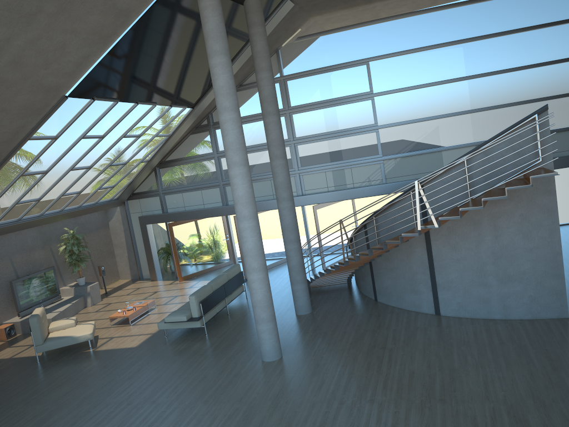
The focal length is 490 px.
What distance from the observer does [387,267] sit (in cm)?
1036

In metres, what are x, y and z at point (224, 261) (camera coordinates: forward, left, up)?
(17.44, 2.13, -1.70)

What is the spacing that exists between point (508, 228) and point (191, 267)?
1073 cm

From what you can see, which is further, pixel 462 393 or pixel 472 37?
pixel 472 37

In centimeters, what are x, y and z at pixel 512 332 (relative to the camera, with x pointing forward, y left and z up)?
(824, -380, -199)

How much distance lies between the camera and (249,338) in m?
10.0

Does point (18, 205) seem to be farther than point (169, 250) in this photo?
No

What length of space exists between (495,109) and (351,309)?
6.96m

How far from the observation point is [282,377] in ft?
26.3

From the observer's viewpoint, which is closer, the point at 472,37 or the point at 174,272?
the point at 472,37

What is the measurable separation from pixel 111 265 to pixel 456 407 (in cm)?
1429

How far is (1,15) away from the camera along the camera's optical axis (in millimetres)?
6371

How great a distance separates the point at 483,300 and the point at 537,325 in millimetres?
945

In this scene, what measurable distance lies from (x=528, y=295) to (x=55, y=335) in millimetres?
9756

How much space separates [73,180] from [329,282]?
708 cm

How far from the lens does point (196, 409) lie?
7.41 m

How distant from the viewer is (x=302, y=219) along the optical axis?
26.4 meters

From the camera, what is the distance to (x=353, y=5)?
13076 mm

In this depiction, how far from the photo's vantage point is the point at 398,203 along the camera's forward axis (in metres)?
9.72

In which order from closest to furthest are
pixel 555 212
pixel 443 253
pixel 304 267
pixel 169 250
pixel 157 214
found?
1. pixel 555 212
2. pixel 443 253
3. pixel 304 267
4. pixel 157 214
5. pixel 169 250

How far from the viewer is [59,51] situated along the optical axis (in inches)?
307

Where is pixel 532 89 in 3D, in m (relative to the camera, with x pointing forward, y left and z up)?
(13.10, -6.60, 3.29)

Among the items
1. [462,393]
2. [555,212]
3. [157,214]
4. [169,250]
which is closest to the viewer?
[462,393]
